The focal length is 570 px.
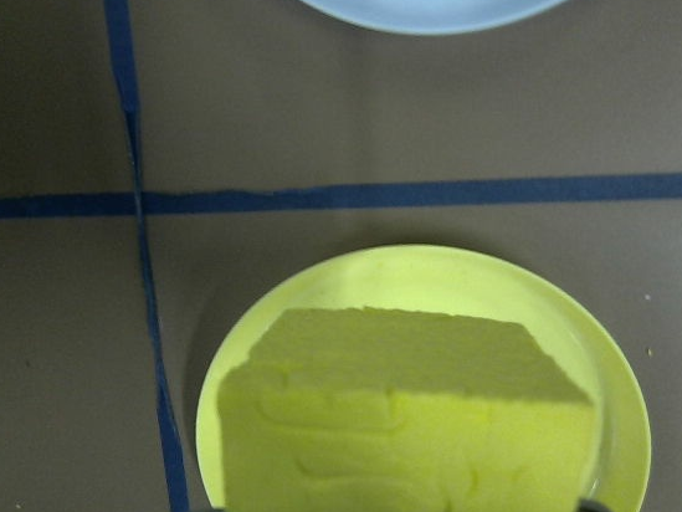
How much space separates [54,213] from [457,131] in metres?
0.180

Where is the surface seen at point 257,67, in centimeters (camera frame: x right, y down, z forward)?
(-3.3, -7.4, 22.7)

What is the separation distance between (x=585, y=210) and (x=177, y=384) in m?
0.198

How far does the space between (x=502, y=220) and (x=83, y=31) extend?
7.41 inches

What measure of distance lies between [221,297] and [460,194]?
0.113 meters

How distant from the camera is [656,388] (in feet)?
0.815

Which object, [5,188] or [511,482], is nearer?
[511,482]

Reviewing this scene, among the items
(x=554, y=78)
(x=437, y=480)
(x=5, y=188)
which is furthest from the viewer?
(x=5, y=188)

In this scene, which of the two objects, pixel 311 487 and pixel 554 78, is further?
pixel 554 78

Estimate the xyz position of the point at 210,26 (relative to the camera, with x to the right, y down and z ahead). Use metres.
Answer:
(-0.051, -0.089, 0.225)

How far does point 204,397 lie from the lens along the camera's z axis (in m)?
0.264

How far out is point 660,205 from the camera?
230 mm

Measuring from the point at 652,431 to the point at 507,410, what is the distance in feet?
0.673

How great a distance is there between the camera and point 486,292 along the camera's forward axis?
241 mm

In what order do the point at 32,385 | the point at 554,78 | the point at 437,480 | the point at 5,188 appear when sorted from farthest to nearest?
the point at 32,385
the point at 5,188
the point at 554,78
the point at 437,480

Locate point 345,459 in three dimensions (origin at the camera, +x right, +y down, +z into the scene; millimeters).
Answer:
(1, 33, 93)

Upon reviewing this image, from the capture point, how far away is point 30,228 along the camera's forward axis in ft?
0.848

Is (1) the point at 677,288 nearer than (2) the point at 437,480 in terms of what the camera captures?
No

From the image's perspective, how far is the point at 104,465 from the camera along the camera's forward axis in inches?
11.39

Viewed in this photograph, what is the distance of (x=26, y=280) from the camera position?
0.263m

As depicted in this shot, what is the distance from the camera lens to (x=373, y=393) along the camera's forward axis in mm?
90

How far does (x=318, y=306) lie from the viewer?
0.824ft

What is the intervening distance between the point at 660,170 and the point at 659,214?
0.018 metres
